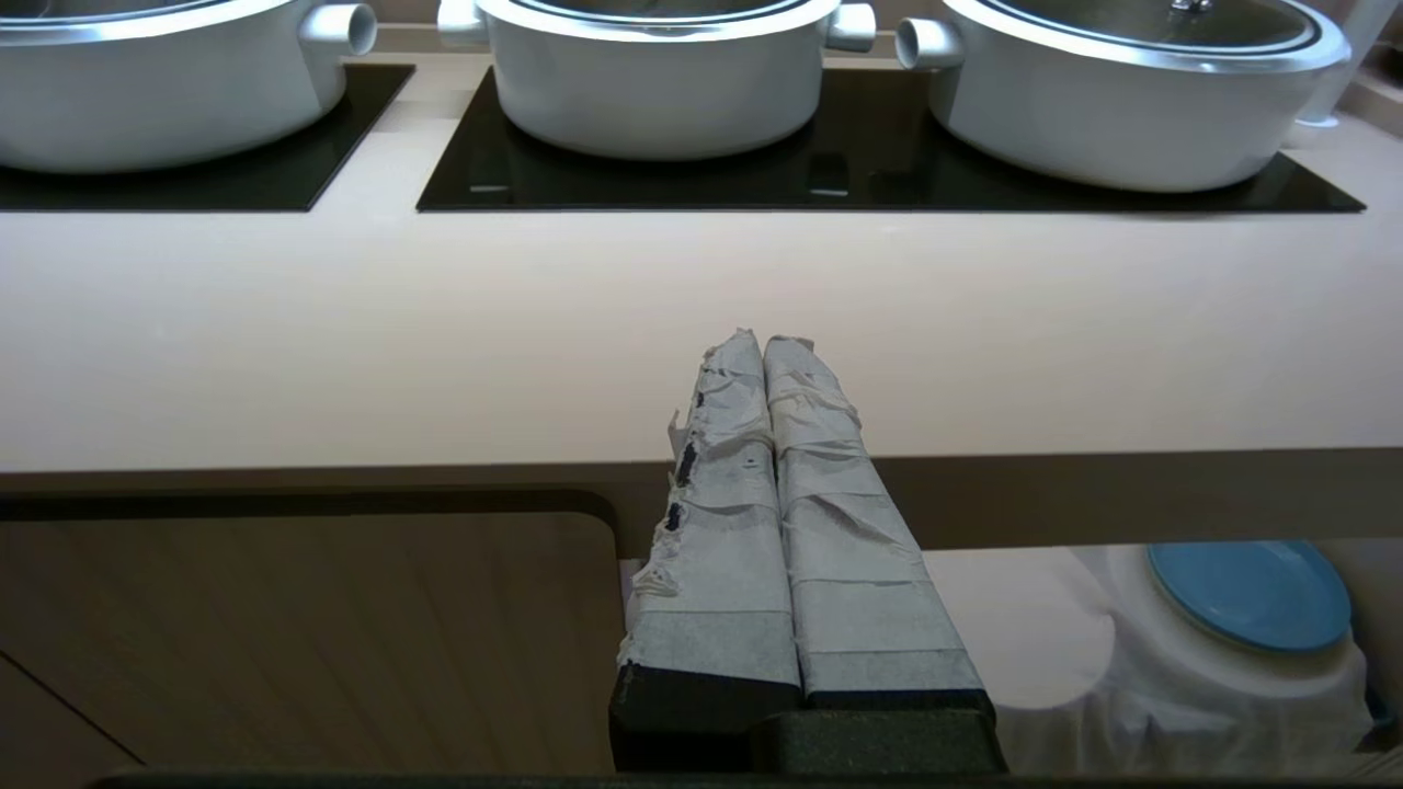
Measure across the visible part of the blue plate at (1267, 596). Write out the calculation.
True span ≈ 17.8 cm
Edges: (1172, 596), (1347, 596)
Apparent span = 1347 − 1172 = 175 px
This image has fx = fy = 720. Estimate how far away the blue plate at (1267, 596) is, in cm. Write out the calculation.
Distance from the camera = focal length × true span / apparent span = 720 × 17.8 / 175 = 73.2 cm
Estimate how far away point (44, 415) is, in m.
0.381
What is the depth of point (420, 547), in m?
0.389
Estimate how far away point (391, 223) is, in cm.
53.8
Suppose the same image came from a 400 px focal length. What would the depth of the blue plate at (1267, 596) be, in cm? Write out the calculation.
Distance from the camera = focal length × true span / apparent span = 400 × 17.8 / 175 = 40.7 cm
